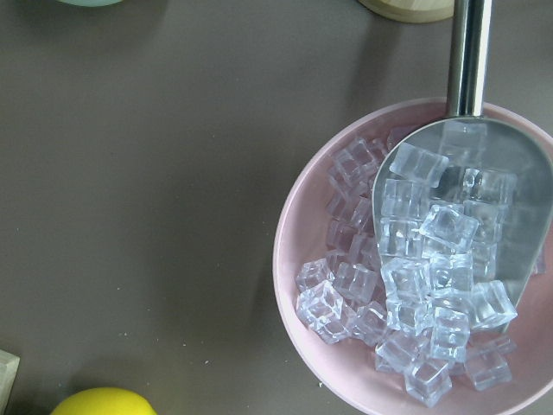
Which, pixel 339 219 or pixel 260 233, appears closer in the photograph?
pixel 339 219

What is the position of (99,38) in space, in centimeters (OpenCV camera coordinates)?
(-15.1, -14.3, 34.0)

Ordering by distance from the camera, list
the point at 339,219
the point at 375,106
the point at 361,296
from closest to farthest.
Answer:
the point at 361,296 → the point at 339,219 → the point at 375,106

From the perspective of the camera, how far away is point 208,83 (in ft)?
1.11

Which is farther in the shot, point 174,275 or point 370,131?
point 174,275

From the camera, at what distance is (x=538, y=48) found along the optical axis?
0.33 m

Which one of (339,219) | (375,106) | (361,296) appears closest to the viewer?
(361,296)

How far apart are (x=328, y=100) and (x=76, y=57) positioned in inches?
8.59

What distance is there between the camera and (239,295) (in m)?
0.34

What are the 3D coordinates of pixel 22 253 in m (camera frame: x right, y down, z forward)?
(-0.222, 0.041, 0.347)

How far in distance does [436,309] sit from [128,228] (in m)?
0.25

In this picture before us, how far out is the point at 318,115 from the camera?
337 millimetres

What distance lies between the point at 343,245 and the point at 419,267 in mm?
72

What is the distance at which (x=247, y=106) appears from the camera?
33.9 centimetres

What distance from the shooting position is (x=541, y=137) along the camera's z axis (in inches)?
9.18

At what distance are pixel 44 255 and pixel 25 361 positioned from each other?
0.10m

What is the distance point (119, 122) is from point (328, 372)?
259mm

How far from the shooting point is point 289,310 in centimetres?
25.6

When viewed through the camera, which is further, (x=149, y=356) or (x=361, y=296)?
(x=149, y=356)

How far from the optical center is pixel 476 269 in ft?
0.81

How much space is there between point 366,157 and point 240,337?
0.19 meters

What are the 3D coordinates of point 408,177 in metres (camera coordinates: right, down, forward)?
(0.080, -0.018, 0.246)

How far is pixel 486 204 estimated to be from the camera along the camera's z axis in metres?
0.25
